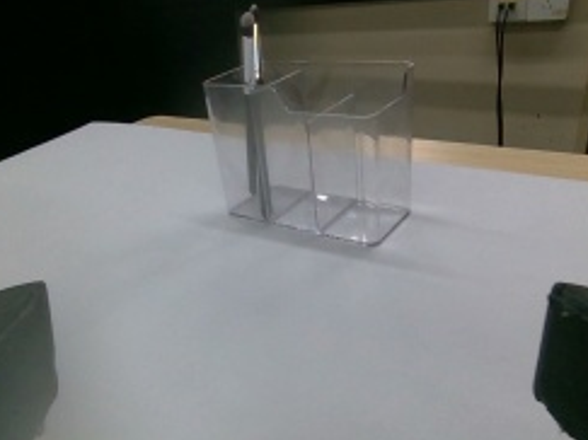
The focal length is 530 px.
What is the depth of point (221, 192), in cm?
44.6
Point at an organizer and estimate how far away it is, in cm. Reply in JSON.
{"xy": [310, 129], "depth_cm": 31.6}
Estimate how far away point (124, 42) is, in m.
1.122
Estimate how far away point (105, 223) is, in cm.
42.8
